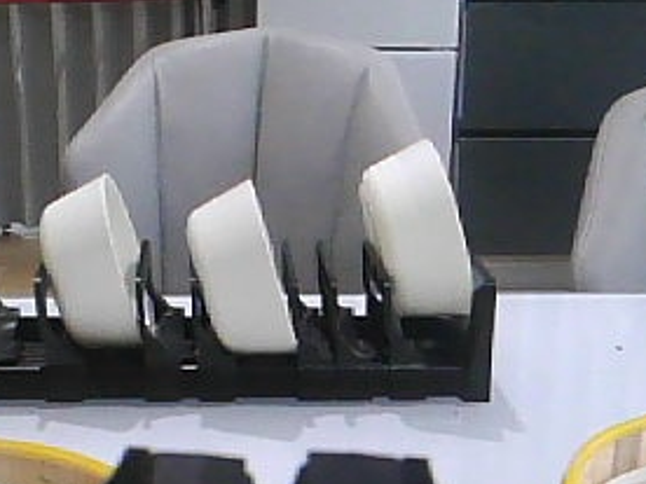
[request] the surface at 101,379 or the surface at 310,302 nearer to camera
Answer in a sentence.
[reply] Comparing how far the surface at 101,379 and the surface at 310,302 are from the camera, the nearer is the surface at 101,379.
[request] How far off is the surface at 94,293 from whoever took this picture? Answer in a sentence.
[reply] The camera is separated from the surface at 94,293 by 70.3 cm.
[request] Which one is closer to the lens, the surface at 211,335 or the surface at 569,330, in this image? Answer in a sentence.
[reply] Of the two, the surface at 211,335 and the surface at 569,330, the one nearest the camera is the surface at 211,335.
